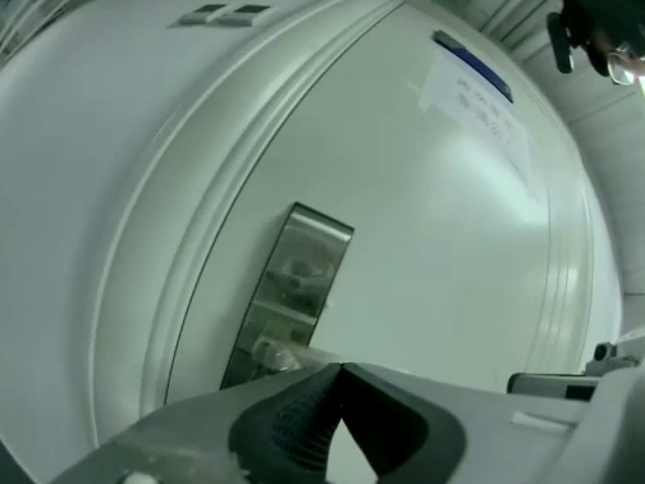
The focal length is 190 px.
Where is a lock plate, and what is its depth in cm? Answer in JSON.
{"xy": [292, 291], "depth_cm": 18.2}
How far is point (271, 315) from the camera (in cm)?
17.5
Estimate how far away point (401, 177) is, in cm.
22.4
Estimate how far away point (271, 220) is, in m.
0.186
